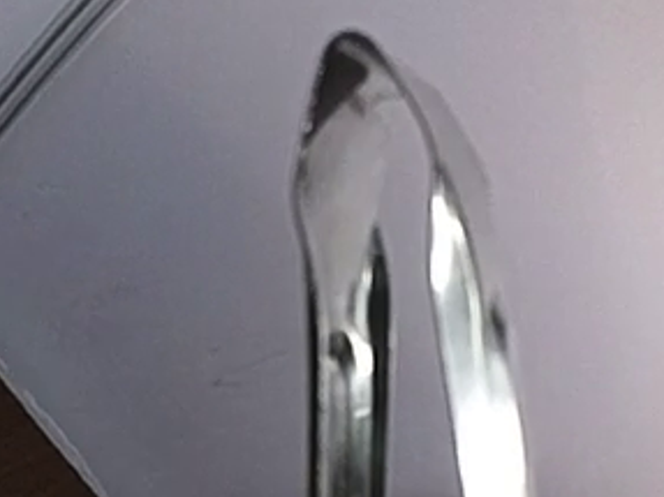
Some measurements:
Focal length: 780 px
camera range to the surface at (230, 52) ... 77.5 cm.
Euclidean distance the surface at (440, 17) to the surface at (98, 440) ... 55.4 cm.
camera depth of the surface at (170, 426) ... 76.2 cm.
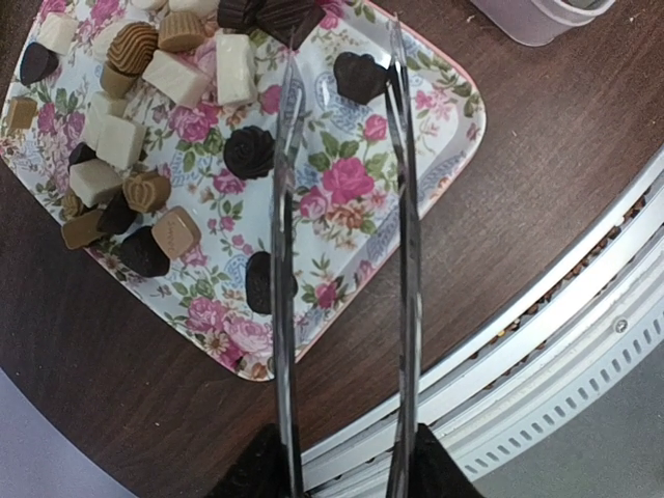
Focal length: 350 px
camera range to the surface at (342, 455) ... 25.1 cm.
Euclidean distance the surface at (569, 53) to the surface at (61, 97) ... 32.6 cm.
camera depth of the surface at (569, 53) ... 14.3 cm.
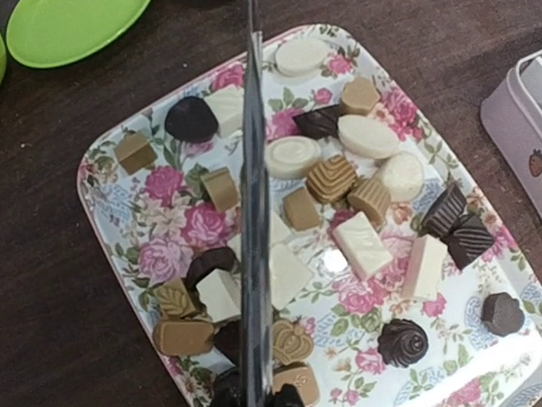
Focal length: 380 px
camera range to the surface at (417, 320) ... 20.9 cm.
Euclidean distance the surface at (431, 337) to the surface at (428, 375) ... 2.3 cm.
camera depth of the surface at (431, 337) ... 20.5 cm.
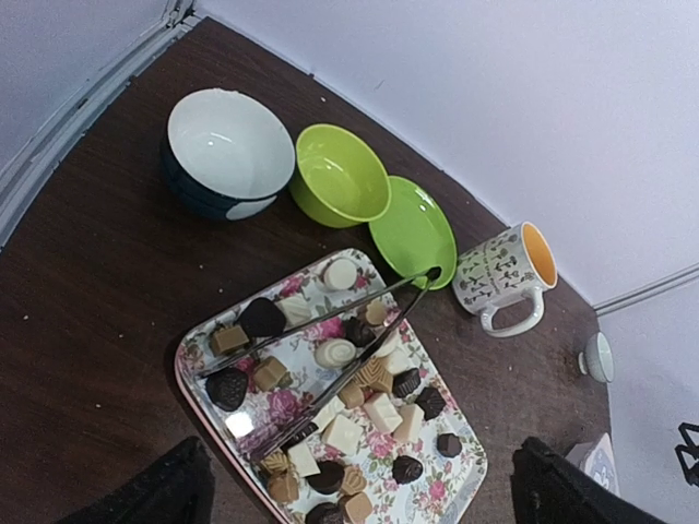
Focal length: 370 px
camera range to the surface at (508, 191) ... 63.2 cm.
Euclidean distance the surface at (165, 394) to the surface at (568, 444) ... 64.5 cm.
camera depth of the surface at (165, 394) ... 22.5 cm.
